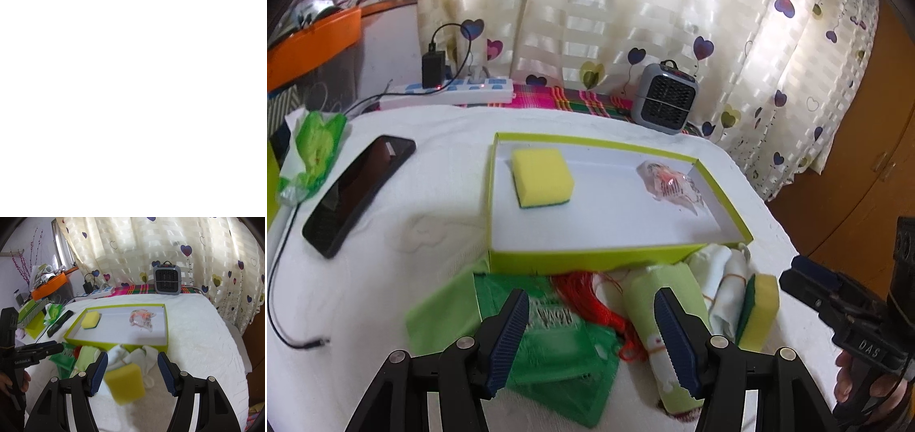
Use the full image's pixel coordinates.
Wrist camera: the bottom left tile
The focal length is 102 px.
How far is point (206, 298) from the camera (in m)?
0.321
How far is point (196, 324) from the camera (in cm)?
24.3
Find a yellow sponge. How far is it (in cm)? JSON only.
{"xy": [90, 318], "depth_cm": 29.3}
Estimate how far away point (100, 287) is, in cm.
53.1
